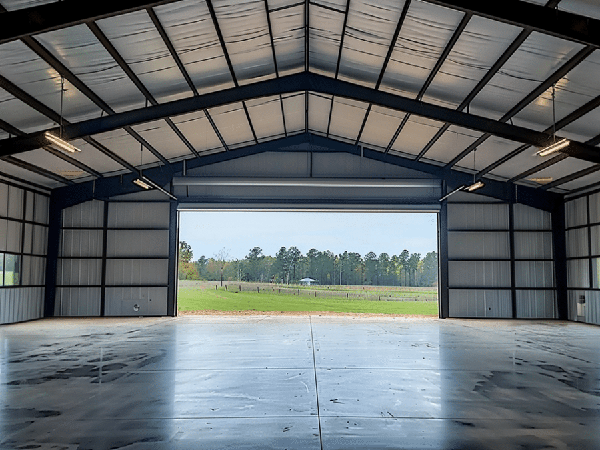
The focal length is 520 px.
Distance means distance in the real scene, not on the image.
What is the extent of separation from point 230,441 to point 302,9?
41.5 feet

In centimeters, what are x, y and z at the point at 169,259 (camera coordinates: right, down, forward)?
(-707, 188, 2860)

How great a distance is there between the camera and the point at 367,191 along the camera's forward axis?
1147 inches

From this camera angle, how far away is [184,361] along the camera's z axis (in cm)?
1285

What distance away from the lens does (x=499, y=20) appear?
1176 cm

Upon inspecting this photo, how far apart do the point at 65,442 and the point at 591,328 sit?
75.2 ft

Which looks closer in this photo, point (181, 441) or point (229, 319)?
point (181, 441)

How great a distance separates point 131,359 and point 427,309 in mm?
50404

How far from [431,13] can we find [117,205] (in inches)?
827

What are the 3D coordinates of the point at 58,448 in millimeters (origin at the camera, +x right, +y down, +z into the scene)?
(-2844, 2629, 6220)

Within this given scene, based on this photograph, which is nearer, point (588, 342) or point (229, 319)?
point (588, 342)

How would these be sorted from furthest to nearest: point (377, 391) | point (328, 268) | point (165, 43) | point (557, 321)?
point (328, 268), point (557, 321), point (165, 43), point (377, 391)

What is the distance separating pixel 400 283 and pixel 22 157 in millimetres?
47654

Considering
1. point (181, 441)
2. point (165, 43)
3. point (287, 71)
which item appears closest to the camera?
point (181, 441)

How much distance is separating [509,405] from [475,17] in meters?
9.22

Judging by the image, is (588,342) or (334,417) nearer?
(334,417)

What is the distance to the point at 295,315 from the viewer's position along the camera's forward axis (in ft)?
107

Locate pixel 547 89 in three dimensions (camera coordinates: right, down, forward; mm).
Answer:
(7491, -4104, 15793)

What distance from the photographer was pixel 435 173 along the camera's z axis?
28484 millimetres

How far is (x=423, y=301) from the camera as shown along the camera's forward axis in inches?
2356

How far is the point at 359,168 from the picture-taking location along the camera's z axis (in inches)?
1132

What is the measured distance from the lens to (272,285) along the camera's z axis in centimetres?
6271

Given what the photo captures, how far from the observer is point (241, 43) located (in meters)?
16.3
